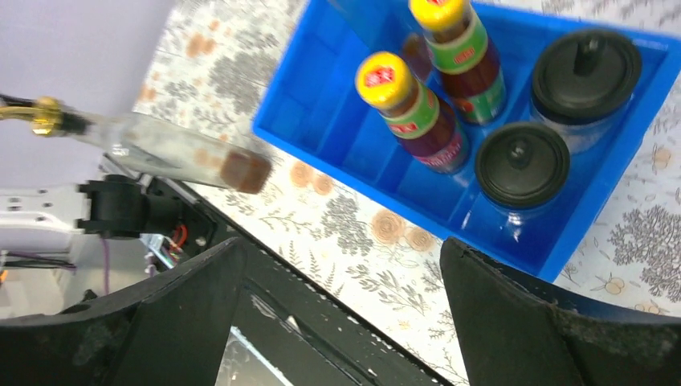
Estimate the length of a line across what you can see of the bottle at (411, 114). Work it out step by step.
Real span ≈ 3.9 cm
Endpoints: (393, 133), (433, 93)
Span in the image = √((433 - 393)² + (133 - 93)²) = 57 px
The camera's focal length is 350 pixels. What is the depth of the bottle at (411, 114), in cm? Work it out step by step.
Depth = focal length · real span / span in the image = 350 · 3.9 / 57 = 23.9 cm
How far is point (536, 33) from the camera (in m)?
0.284
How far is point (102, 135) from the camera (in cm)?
32.1
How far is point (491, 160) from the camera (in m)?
0.249
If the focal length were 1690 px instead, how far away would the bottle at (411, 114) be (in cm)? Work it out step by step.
Depth = focal length · real span / span in the image = 1690 · 3.9 / 57 = 115.6 cm
